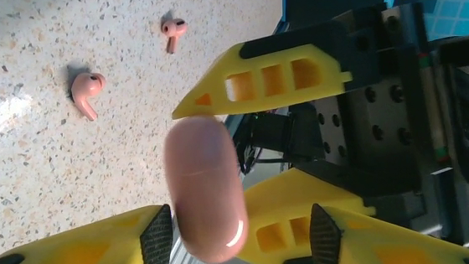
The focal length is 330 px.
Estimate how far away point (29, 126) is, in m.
0.174
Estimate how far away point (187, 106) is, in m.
0.120
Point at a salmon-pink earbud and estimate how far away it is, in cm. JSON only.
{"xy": [89, 84], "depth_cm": 19.3}
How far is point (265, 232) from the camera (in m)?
0.124
